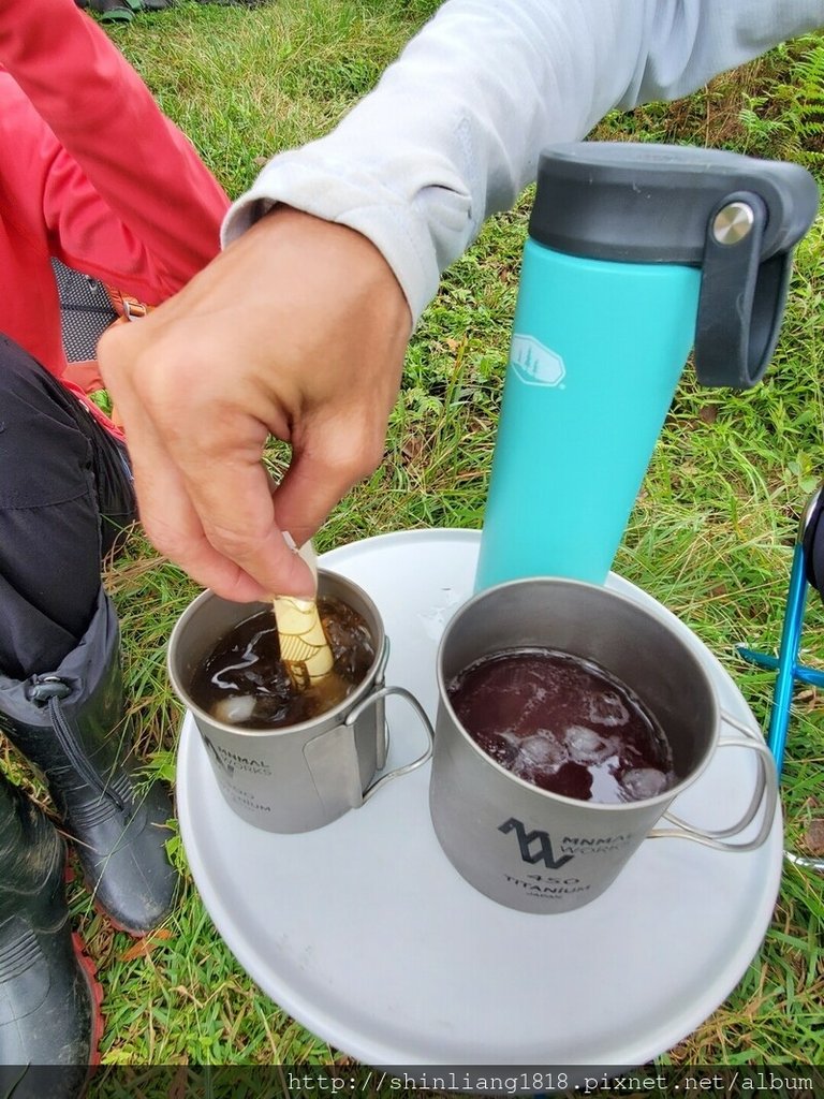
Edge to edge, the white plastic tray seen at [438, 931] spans 20.6 centimeters.
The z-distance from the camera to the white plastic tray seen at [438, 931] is 27.5 centimeters.
